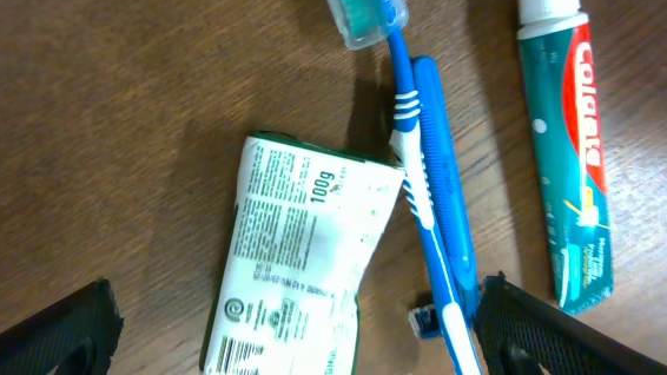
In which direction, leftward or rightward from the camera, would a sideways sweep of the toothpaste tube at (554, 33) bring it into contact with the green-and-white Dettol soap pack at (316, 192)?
leftward
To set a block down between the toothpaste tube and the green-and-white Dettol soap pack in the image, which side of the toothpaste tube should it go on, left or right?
left
